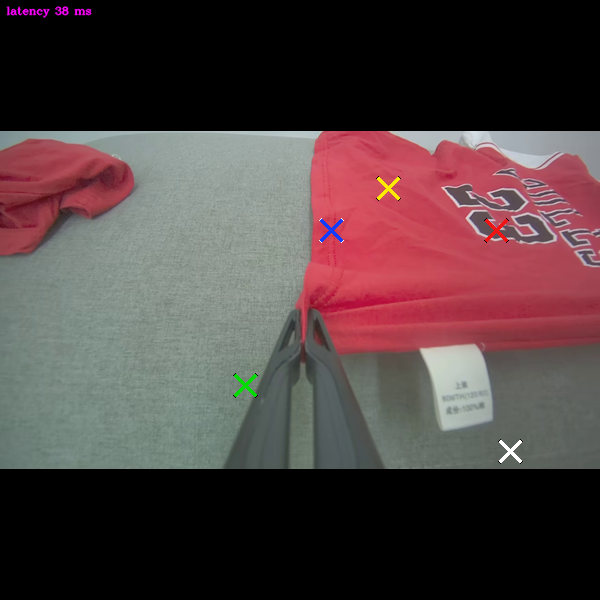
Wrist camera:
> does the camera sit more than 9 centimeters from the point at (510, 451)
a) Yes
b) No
a
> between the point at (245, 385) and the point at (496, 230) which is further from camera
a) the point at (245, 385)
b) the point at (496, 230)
b
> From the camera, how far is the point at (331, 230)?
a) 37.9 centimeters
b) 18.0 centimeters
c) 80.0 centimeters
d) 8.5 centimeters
b
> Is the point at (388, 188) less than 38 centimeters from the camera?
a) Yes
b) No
a
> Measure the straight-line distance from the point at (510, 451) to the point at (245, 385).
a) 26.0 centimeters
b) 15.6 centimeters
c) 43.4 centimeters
b
